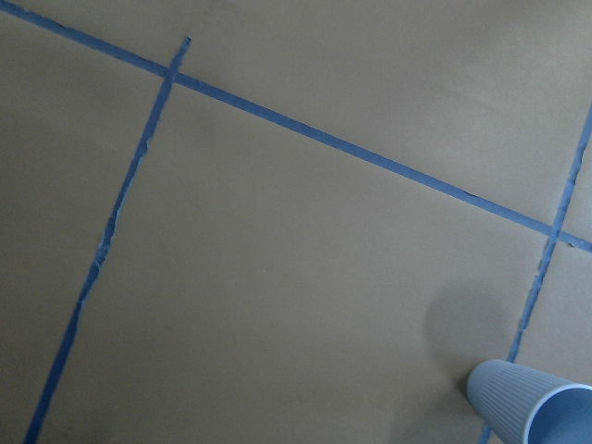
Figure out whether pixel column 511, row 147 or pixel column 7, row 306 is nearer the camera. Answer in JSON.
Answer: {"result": "pixel column 7, row 306"}
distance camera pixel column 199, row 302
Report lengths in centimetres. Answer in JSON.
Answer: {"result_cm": 38.9}
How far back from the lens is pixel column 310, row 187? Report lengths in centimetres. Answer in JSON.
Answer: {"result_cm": 40.2}
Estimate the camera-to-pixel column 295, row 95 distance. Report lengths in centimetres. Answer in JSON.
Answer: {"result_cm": 40.0}
